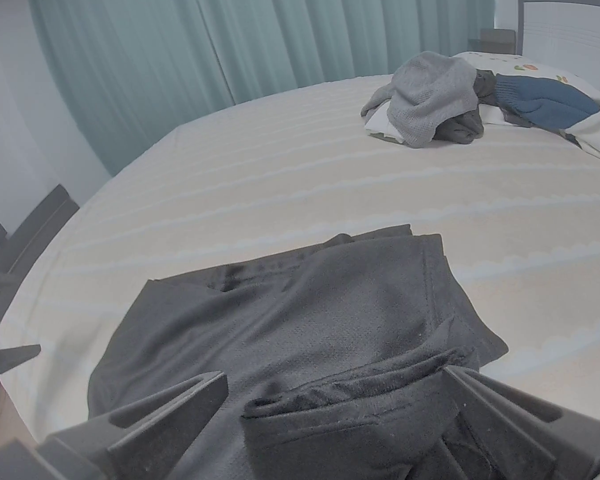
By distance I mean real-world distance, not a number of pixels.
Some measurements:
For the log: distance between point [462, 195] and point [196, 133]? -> Approximately 962 mm.
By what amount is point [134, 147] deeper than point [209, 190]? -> It's 1349 mm farther away.
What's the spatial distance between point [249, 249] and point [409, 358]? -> I'd say 180 mm.
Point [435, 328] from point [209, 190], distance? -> About 375 mm.
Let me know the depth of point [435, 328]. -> That's 122 mm.
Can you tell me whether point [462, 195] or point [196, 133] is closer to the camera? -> Point [462, 195].
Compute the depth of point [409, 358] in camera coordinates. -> About 106 mm.
